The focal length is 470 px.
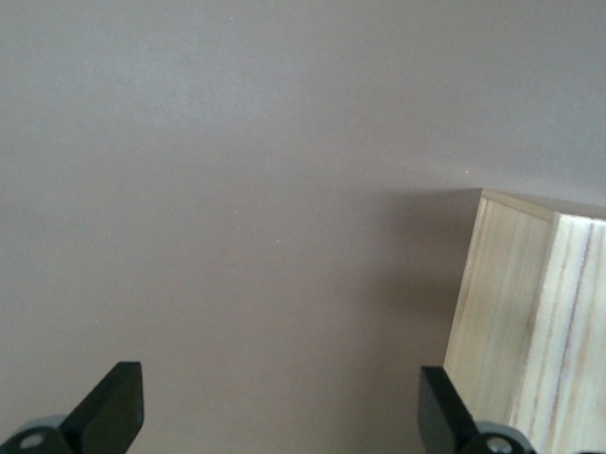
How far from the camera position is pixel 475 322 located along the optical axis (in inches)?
22.11

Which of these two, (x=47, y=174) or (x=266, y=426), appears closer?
(x=47, y=174)

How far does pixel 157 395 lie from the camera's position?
2.224ft

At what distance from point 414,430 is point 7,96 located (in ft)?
2.34

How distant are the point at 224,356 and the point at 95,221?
255 millimetres

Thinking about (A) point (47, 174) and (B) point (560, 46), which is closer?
(B) point (560, 46)

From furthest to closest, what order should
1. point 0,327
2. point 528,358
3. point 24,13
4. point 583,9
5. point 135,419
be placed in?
point 0,327, point 24,13, point 583,9, point 528,358, point 135,419

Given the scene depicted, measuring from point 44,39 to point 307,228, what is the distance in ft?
1.37

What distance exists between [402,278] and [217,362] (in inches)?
11.07

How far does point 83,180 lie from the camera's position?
630 mm

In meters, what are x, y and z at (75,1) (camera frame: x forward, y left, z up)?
(0.590, 0.288, 0.286)

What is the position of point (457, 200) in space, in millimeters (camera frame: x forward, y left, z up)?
(605, -200, 34)

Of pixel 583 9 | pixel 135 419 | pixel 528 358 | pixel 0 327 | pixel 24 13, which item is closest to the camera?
pixel 135 419

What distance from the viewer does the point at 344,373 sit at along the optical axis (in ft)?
2.15

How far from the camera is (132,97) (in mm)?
607

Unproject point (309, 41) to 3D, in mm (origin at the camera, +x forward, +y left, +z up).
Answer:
(581, -8, 232)

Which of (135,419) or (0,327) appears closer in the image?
(135,419)

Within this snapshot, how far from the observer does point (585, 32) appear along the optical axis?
1.838ft

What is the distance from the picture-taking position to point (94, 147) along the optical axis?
621mm

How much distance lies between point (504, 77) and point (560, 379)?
361 millimetres

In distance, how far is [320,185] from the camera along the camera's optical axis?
0.61m

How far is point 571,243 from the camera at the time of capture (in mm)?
393

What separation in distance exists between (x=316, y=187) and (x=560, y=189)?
31.4 cm
